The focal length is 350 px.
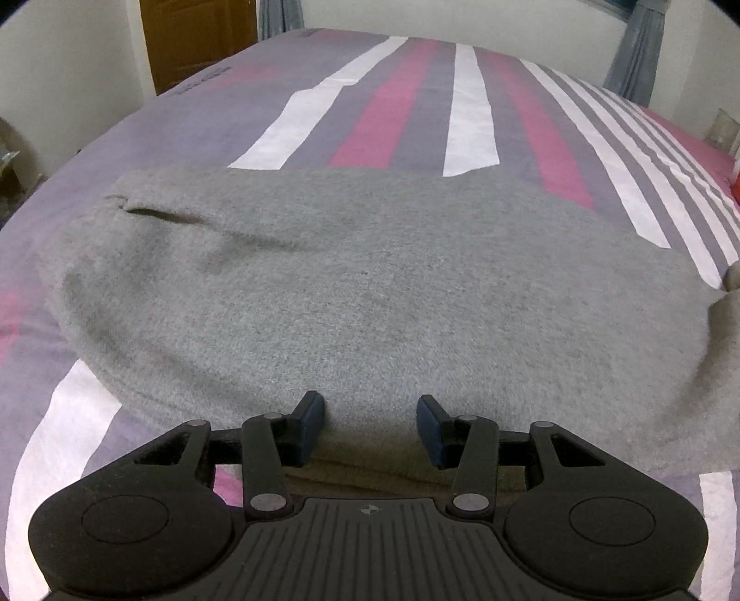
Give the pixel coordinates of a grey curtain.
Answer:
[638, 55]

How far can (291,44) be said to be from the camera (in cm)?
64.9

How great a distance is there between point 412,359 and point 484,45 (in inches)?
69.69

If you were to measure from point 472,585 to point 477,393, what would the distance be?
0.394 feet

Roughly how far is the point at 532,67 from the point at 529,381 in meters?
0.987

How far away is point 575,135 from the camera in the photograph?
0.378 m

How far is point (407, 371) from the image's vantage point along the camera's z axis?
0.529ft

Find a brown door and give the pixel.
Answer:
(199, 41)

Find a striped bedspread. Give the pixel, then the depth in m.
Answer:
(393, 115), 0.349 m

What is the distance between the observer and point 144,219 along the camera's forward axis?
0.180 m

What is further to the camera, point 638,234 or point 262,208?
point 638,234

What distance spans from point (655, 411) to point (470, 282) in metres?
0.140

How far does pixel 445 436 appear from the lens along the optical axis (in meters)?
0.104

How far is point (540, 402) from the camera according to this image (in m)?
0.151

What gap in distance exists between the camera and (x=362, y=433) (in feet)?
0.465

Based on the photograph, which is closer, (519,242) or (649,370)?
(649,370)

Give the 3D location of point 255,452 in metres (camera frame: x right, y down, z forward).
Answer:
(-0.028, 0.033, 0.081)

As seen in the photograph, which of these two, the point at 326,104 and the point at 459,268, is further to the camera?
the point at 326,104

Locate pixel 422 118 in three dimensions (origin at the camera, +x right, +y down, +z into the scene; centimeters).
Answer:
(6.5, -23.8, 34.7)

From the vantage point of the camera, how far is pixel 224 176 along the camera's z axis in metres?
0.213
